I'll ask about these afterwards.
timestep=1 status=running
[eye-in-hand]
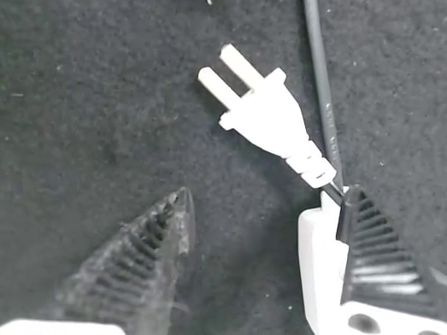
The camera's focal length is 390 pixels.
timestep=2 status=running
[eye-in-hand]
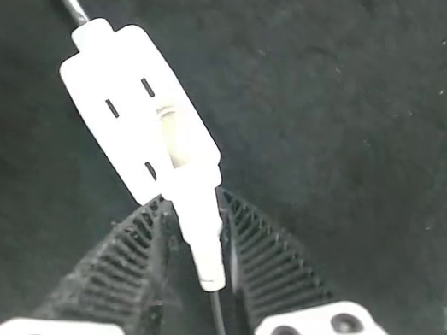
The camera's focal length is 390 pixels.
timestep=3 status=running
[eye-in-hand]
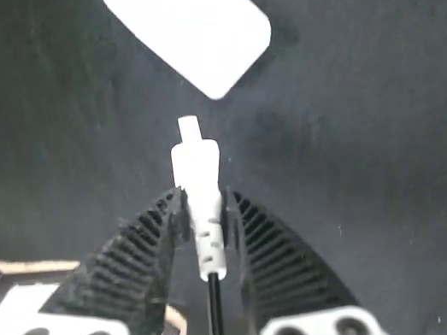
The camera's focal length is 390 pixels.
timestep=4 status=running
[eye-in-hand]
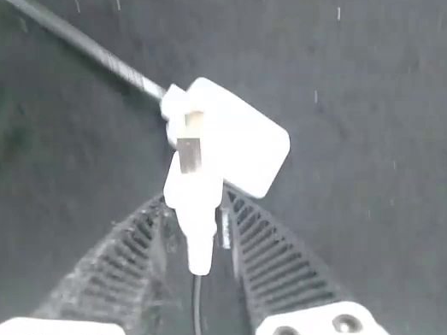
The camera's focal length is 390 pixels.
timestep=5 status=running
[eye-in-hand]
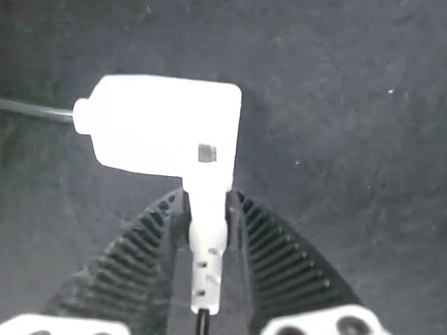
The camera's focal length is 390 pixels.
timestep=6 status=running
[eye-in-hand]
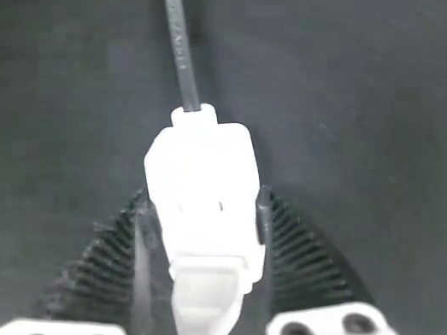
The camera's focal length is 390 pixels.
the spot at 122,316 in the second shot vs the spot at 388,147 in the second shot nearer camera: the spot at 122,316 in the second shot
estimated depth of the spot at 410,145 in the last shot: 12 cm
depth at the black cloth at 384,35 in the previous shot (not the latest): 12 cm
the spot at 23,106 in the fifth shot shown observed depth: 14 cm
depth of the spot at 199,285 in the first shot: 14 cm
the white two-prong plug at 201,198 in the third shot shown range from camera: 13 cm
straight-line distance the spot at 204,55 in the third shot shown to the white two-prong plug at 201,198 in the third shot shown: 5 cm
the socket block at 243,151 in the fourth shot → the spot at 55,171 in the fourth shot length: 8 cm
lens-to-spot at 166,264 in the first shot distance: 10 cm
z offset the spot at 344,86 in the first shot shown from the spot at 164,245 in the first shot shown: 3 cm
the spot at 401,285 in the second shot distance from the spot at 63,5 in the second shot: 16 cm
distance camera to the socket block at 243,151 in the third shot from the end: 17 cm
